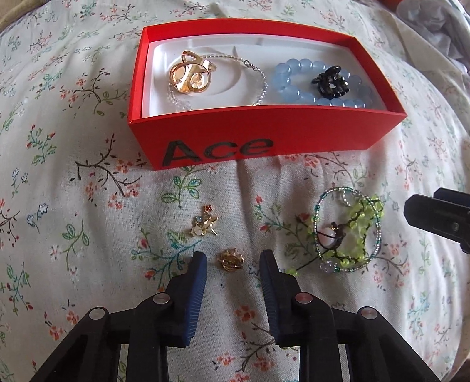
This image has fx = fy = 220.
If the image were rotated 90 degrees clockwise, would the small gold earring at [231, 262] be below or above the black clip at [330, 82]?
above
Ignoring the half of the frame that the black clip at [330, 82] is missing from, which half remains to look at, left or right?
right
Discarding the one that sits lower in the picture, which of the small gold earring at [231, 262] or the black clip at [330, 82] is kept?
the black clip
